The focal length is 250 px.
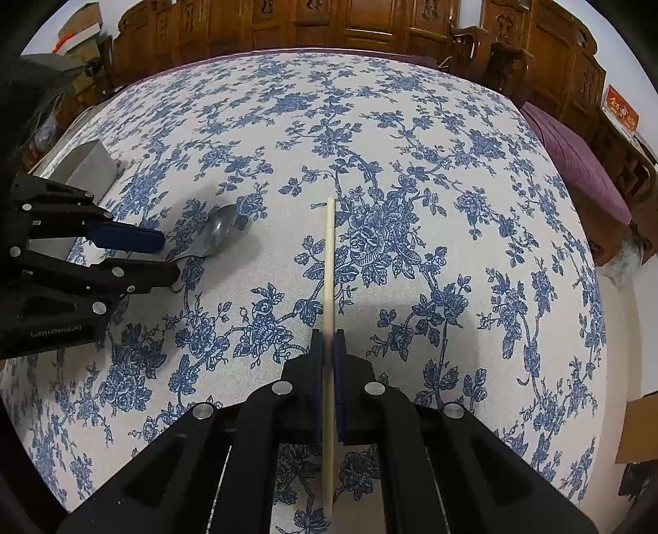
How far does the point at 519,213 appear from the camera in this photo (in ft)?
0.566

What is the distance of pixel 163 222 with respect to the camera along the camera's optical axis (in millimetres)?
169

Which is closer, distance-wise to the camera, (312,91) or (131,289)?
(131,289)

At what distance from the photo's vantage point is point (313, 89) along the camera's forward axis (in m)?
0.268

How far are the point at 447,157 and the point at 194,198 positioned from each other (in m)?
0.228

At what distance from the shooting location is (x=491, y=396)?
0.367ft

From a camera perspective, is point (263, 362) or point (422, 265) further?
point (422, 265)

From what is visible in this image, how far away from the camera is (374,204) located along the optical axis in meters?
0.172

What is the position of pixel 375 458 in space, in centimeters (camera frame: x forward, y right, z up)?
(10.2, 2.4, -9.1)

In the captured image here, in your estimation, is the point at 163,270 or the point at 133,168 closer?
the point at 163,270

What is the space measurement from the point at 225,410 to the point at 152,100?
22.59 inches

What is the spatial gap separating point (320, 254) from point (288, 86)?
0.937 ft

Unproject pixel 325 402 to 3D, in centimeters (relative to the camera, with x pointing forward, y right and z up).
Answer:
(11.7, -0.1, -6.3)

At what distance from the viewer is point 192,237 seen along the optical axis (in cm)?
16.1

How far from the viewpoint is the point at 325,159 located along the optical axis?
0.194 metres

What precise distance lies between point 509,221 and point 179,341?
0.256 m

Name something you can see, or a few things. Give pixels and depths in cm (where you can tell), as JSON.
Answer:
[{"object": "purple cushion", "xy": [576, 164]}, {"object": "pale chopstick", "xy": [329, 255], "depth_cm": 15.2}, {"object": "box", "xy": [88, 164]}, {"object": "spoon", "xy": [222, 229], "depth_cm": 14.8}]

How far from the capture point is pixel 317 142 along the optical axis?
0.676 feet
